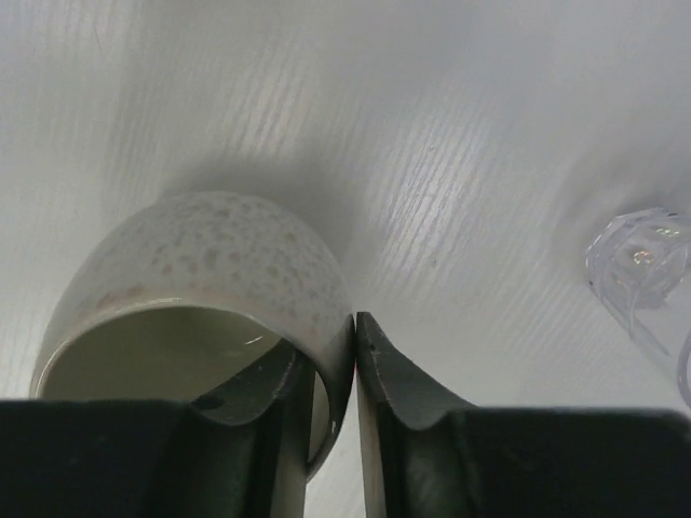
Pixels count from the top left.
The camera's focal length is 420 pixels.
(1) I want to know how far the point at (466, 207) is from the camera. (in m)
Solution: About 0.179m.
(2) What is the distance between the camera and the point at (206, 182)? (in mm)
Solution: About 174mm.
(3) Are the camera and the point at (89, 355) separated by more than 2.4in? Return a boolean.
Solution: True
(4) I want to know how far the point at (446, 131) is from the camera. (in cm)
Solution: About 16.7cm.
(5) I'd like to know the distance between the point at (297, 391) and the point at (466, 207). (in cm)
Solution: About 12.5cm.
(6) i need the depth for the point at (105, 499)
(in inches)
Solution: About 1.2in.
